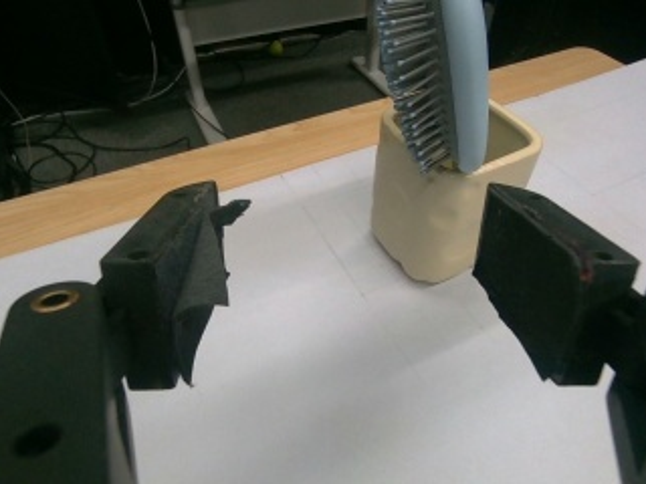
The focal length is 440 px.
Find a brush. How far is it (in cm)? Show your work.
Location: (431, 31)
Edge pixels: (388, 86), (487, 86)
Apparent span = 487 − 388 = 99 px
Real span ≈ 4.1 cm
Distance from the camera = focal length × real span ÷ apparent span = 440 × 4.1 ÷ 99 = 18.2 cm
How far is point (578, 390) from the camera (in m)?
0.27
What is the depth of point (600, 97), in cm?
50.4
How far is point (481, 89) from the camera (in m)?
0.18
